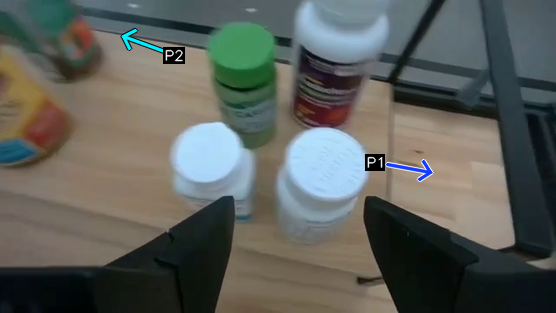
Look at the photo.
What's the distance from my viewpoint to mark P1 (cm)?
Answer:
29.5cm
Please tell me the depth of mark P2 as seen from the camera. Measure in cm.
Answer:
32.1cm
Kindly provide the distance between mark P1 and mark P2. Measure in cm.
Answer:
37.2cm
